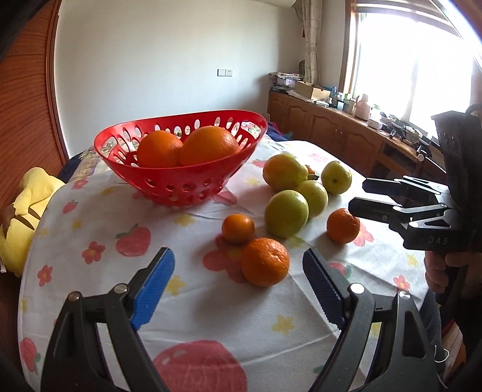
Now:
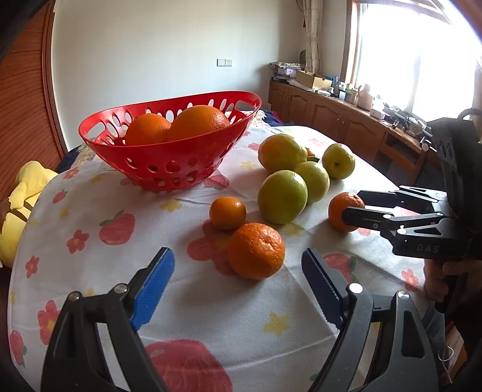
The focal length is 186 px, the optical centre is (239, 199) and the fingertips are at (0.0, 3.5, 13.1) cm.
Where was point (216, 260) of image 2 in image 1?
[229, 271]
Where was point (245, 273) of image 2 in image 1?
[255, 281]
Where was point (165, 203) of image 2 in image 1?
[178, 218]
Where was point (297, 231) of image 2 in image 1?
[299, 244]
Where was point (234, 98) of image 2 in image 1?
[240, 117]
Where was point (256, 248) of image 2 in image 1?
[266, 260]
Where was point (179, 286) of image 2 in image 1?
[197, 293]
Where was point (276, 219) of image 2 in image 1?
[281, 233]
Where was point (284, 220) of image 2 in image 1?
[287, 234]
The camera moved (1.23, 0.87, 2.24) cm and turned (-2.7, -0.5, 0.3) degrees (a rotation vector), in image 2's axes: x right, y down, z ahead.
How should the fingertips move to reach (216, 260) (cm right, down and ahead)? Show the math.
Same point in image 1: (229, 271)
Lens distortion: small
With the camera's turn undone = (229, 271) rotated by (2.7, 0.5, -0.3) degrees = (231, 261)
Disparity in x = 231 - 216 = 15 px
Pixels from centre = 231 - 239 = -8 px
Depth = (focal length * move right - pixels from centre * move ahead) / disparity = (186 * 1.23 - (-8) * 2.24) / 15 = (228.78 - (-17.92)) / 15 = 246.7 / 15 = 16.4 cm
Right of the camera ~ -2.1 cm
Down from the camera ~ 5.7 cm
Offset = (right, down, depth) - fingertips = (-2.1, 5.7, 16.4) - (0.0, 3.5, 13.1) = (-2.1, 2.2, 3.3) cm
Between the fingers? no
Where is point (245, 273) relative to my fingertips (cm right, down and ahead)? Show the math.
Same point in image 1: (255, 281)
Lens distortion: too large to triangulate
Depth ~ 13.0 cm
Right of the camera ~ 0.4 cm
Down from the camera ~ 5.4 cm
Offset = (right, down, depth) - fingertips = (0.4, 5.4, 13.0) - (0.0, 3.5, 13.1) = (0.4, 1.9, -0.1) cm
Between the fingers? no
